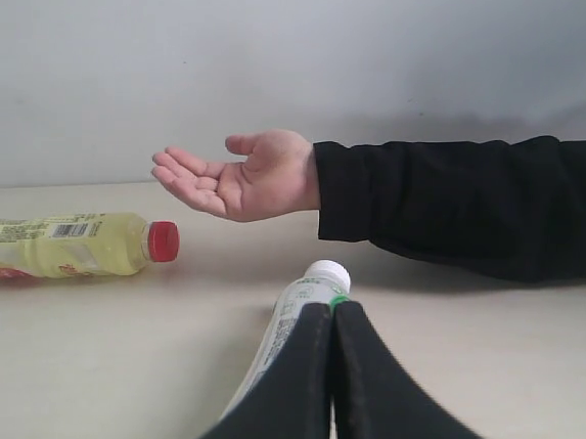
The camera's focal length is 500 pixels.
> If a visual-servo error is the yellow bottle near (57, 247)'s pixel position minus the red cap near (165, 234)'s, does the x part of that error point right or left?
Left.
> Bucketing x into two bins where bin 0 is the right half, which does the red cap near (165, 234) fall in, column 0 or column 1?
Column 1.
